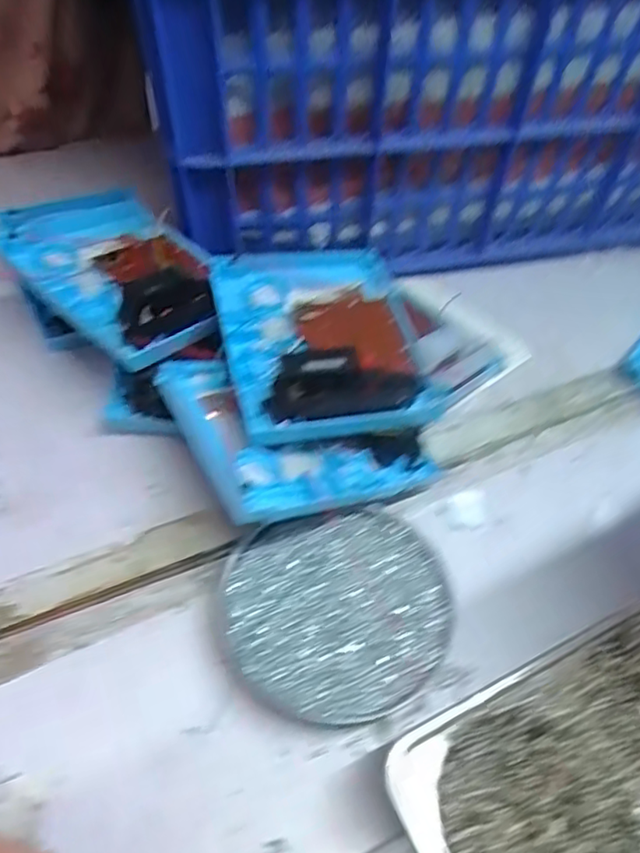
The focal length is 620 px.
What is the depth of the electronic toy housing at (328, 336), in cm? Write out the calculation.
Edge pixels: (213, 261), (445, 409)
Actual span ~ 19.4 cm
Span in the image = sqrt((445 - 213)**2 + (409 - 261)**2) = 275 px
Depth = focal length * actual span / span in the image = 620 * 19.4 / 275 = 43.7 cm
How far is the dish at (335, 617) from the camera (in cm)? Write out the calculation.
Edge pixels: (216, 617), (454, 617)
Actual span ~ 14.4 cm
Span in the image = 454 - 216 = 238 px
Depth = focal length * actual span / span in the image = 620 * 14.4 / 238 = 37.5 cm
